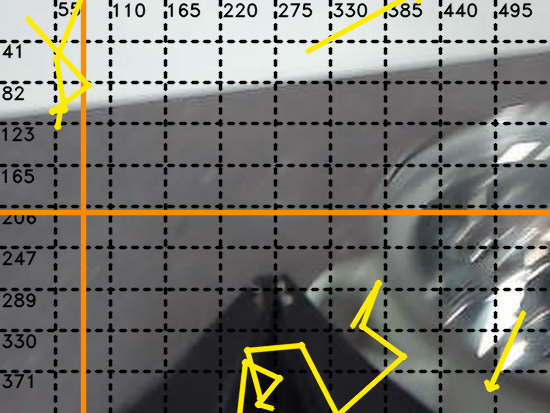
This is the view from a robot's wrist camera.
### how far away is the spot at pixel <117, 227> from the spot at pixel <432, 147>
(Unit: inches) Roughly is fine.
12 inches.

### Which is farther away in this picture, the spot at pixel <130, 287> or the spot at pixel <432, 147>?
The spot at pixel <130, 287>.

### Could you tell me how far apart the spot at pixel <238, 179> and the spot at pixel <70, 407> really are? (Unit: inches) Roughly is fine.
10 inches.

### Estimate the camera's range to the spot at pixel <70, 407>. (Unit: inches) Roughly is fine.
17 inches.

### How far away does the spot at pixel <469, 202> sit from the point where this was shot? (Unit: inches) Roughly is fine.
15 inches.

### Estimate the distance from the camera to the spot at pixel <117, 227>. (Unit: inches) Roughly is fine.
23 inches.

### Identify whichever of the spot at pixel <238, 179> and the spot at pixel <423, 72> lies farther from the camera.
The spot at pixel <423, 72>.

